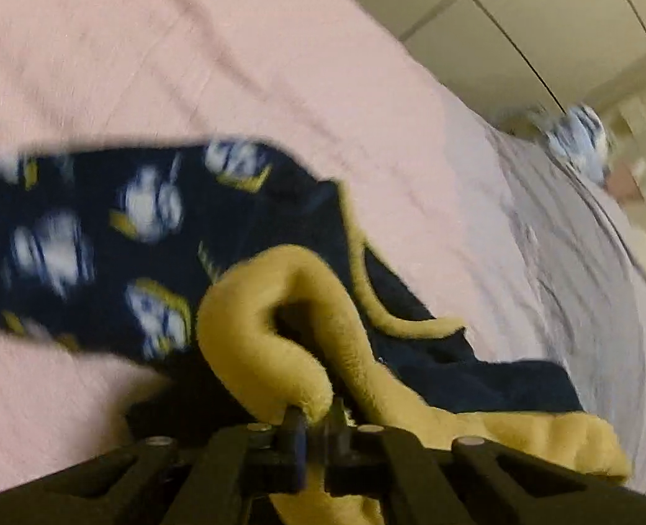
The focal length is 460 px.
Query: How far back from the lens is pixel [555, 102]? A rough figure will do. Say it as you would aloud.
Result: two thousand one hundred twenty-one millimetres
Query: Pixel [197, 506] is how far from the camera? A rough figure will do. Say it as you would aloud.
Result: sixty-five millimetres
Query: Is pixel [260, 238] located more distant from the camera compared to pixel [525, 239]? True or false?
Result: false
Query: Which is closer to where the photo was taken from, pixel [378, 271] or pixel [633, 110]?
Result: pixel [378, 271]
Query: Quick check: how far is pixel [633, 110] from pixel [637, 234]? A rough figure will do. Say it as you would aloud.
Result: eight hundred twelve millimetres
Query: Any idea how far pixel [555, 102] is from pixel [197, 506]? A rough figure will do. Say it as you would aloud.
Result: two thousand five hundred sixty-three millimetres
Query: distance between pixel [525, 239] and pixel [378, 271]? A rough figure will do. Say it as you would aloud.
Result: five hundred forty-six millimetres
Query: What distance is pixel [637, 234] from the camera at? A rough figure will do. Say it as you would aloud.
Result: one thousand three hundred four millimetres
